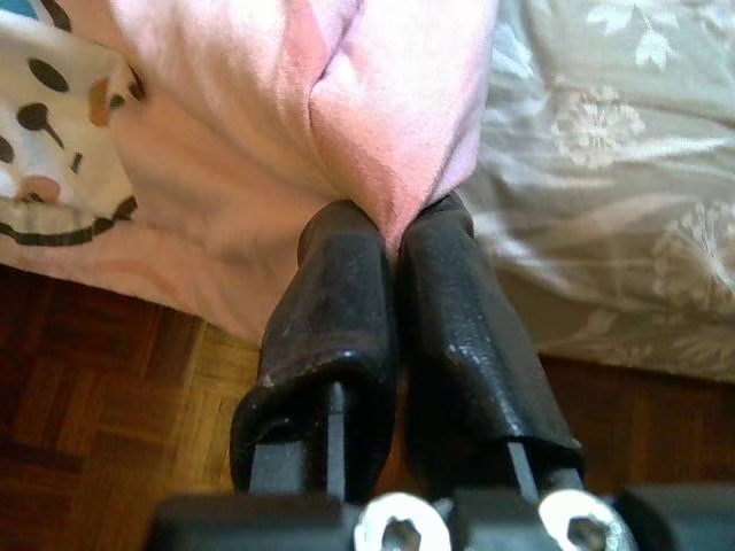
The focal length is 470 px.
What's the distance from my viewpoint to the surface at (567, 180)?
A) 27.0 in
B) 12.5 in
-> B) 12.5 in
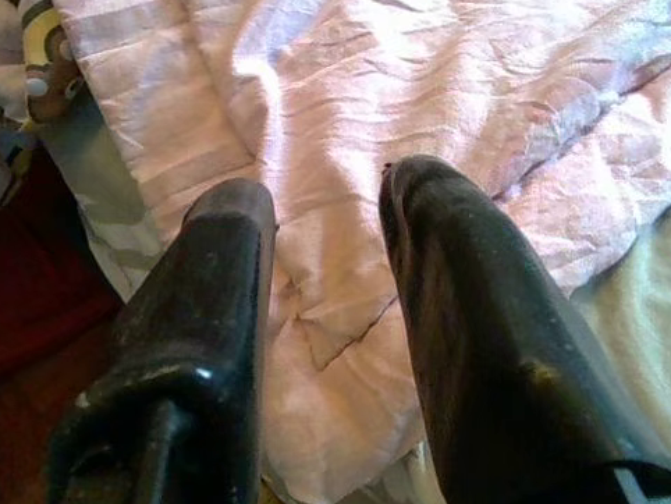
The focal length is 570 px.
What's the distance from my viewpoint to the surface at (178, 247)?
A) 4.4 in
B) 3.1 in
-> B) 3.1 in
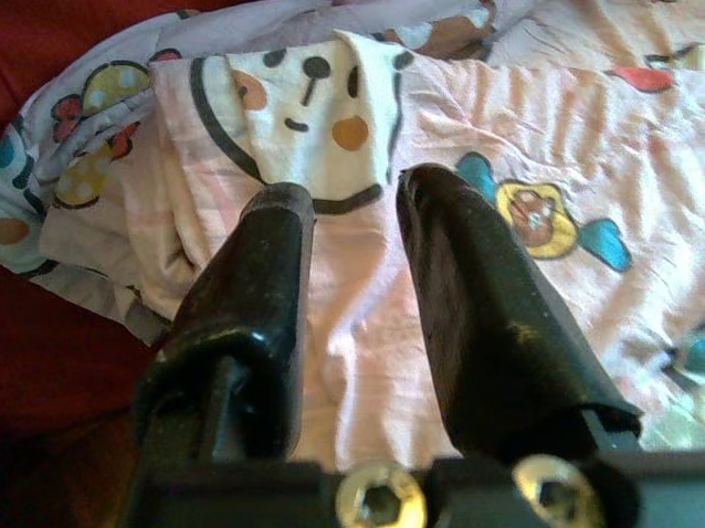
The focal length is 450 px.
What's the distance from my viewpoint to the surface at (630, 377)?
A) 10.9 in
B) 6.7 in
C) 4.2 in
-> A) 10.9 in
